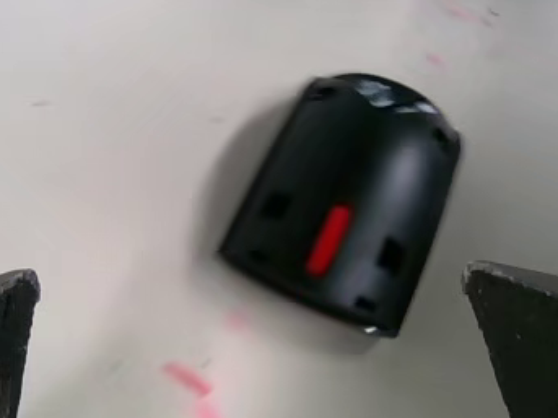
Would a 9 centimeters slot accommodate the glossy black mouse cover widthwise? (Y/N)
Y

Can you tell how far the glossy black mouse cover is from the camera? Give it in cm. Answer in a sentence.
The camera sees the glossy black mouse cover at a depth of 18 centimeters.

